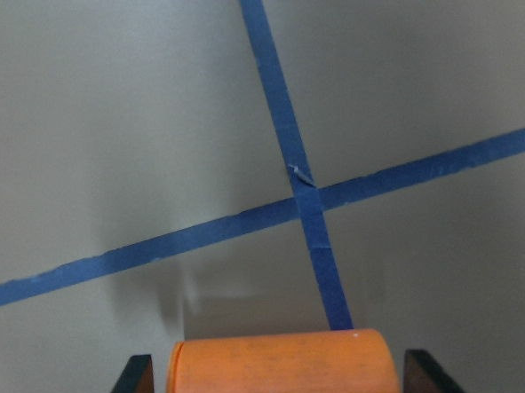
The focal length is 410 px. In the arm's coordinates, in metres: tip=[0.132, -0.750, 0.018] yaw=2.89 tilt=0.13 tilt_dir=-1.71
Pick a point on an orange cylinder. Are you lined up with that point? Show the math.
Orange cylinder: at (330, 377)
Where the gripper would land: (275, 361)
Gap right in the image ≈ 0.019 m
Gap up in the image ≈ 0.000 m
Image right, in the arm's axes = (cos(yaw), sin(yaw)) = (cos(2.89), sin(2.89)) = (-0.969, 0.249)
Image up, in the arm's axes = (-sin(yaw), cos(yaw)) = (-0.249, -0.969)
Move = gap right × image right + gap up × image up = 0.019 × (-0.969, 0.249) + 0.000 × (-0.249, -0.969) = (-0.018, 0.005) m
New position = tip + move = (0.132, -0.750) + (-0.018, 0.005) = (0.114, -0.745) m
Distance to move = √((-0.018)² + 0.005²) = 0.019 m
Lined up (within 0.02 m)? 0.019 < 0.02, so yes
